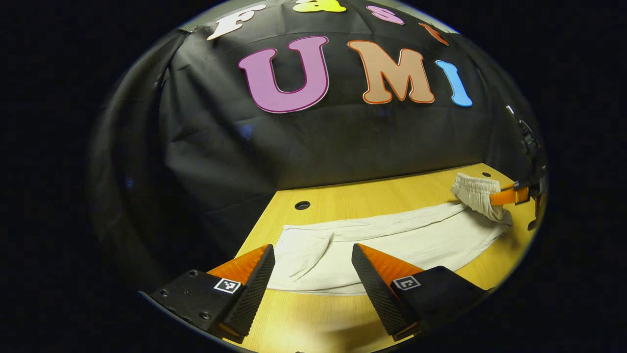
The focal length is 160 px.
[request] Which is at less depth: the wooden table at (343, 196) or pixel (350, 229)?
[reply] pixel (350, 229)
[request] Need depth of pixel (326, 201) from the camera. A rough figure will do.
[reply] 530 mm
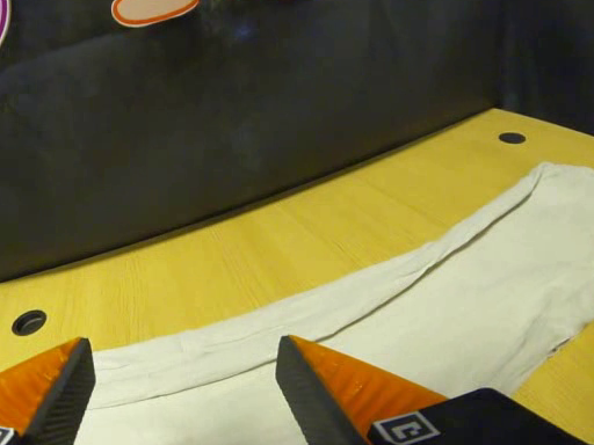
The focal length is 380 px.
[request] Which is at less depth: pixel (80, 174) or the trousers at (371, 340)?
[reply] the trousers at (371, 340)
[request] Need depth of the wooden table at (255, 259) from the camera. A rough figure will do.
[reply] 459 mm
